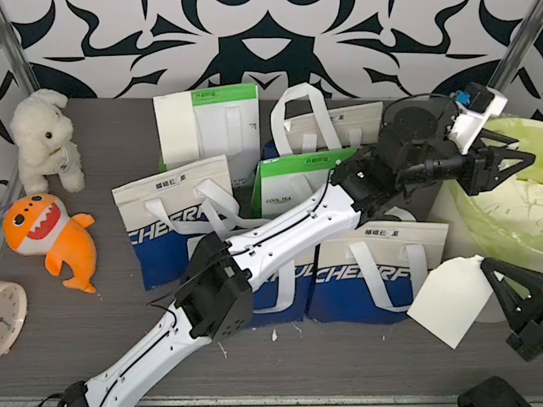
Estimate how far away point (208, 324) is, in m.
0.596
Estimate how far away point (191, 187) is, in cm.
81.0
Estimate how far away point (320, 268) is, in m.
0.752
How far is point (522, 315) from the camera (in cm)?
50.6
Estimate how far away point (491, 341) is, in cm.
85.1
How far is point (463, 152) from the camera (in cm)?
66.6
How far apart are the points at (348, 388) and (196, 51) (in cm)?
80.0
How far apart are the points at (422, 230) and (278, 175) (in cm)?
24.0
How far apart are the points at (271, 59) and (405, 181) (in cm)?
61.4
